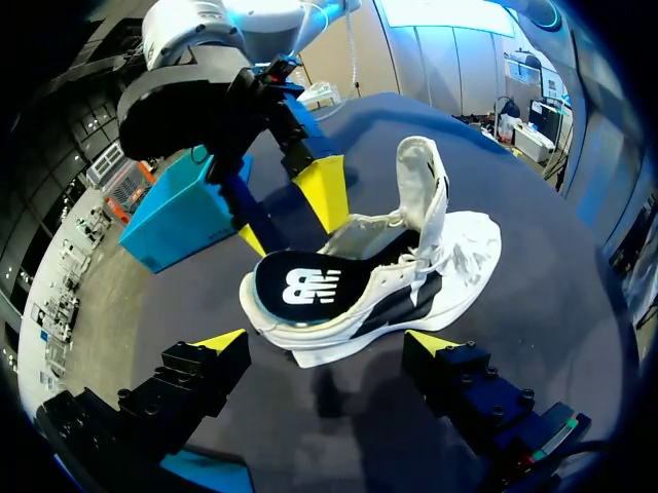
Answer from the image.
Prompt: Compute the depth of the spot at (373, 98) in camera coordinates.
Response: Estimated at 75.8 centimetres.

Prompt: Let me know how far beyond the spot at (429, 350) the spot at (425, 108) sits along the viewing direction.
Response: 49.7 centimetres, approximately.

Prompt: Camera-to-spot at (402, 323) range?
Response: Approximately 19.3 centimetres.

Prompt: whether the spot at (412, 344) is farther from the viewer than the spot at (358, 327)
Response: no

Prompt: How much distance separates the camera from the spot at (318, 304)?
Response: Somewhere near 17.7 centimetres.

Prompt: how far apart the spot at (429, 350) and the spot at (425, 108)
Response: Close to 78.0 centimetres.

